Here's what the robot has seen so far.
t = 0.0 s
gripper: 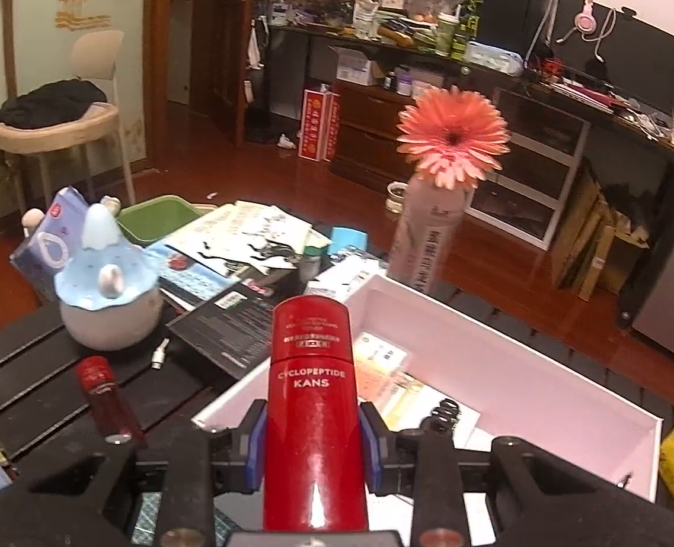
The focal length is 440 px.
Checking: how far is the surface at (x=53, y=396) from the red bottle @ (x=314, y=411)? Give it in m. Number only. 0.35
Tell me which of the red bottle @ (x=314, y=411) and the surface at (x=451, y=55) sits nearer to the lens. red bottle @ (x=314, y=411)
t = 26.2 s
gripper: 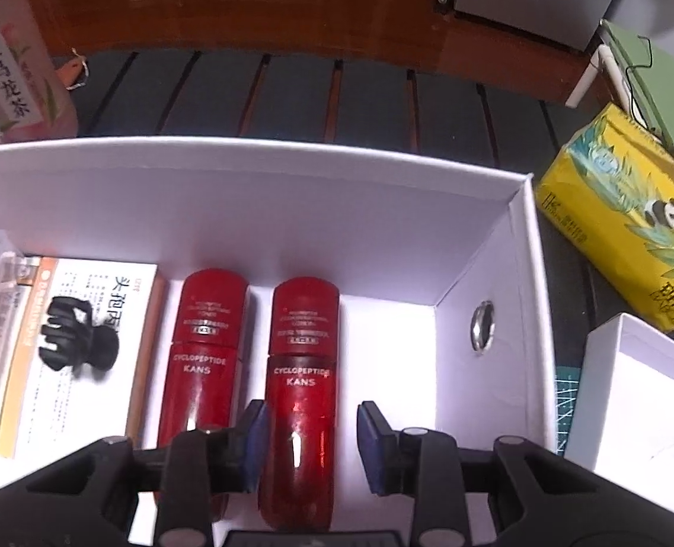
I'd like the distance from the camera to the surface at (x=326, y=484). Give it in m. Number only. 0.17
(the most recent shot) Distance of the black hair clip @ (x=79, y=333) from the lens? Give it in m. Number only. 0.16
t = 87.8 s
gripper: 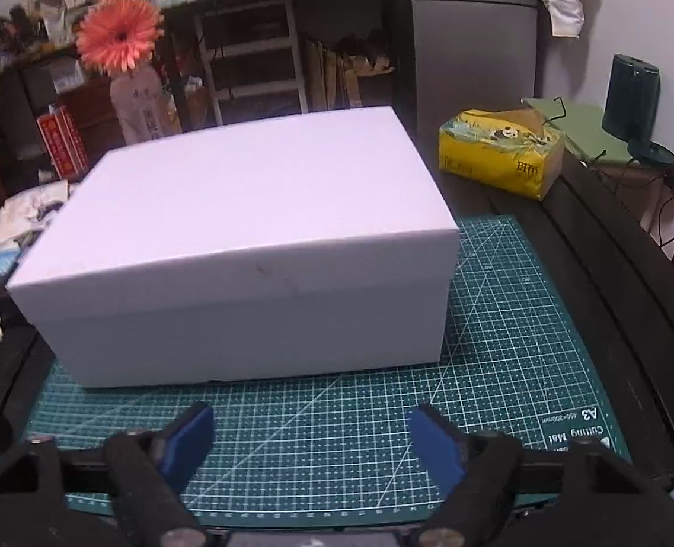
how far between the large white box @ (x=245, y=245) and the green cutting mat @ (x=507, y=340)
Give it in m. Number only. 0.20
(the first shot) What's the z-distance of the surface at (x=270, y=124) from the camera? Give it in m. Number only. 2.49
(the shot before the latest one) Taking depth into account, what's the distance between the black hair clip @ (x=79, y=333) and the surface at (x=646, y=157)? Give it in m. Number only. 0.33
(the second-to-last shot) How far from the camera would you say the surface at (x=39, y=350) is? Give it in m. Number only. 0.15
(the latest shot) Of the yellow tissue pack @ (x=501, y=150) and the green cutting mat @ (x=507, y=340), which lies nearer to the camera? green cutting mat
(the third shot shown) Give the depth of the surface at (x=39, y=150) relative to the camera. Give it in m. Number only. 2.17
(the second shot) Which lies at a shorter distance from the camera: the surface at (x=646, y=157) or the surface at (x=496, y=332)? surface at (x=496, y=332)
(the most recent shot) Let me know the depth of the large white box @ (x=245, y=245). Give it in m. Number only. 0.23
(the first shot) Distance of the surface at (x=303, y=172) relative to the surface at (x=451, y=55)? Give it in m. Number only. 0.93
